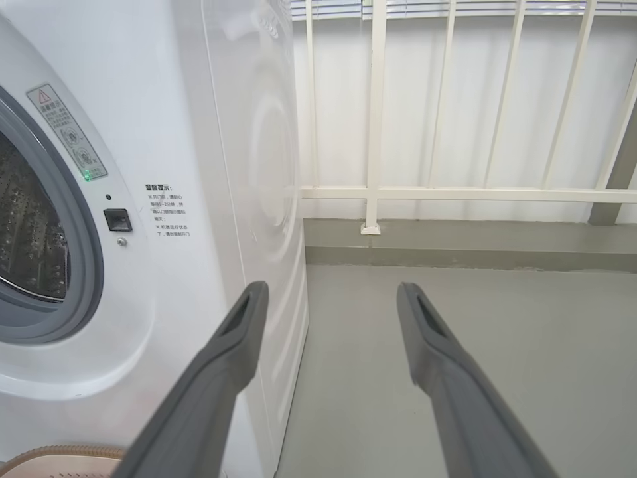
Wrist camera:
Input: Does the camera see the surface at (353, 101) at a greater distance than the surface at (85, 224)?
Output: Yes.
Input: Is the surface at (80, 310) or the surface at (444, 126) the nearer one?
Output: The surface at (80, 310).
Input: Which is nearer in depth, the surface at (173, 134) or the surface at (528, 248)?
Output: The surface at (173, 134).
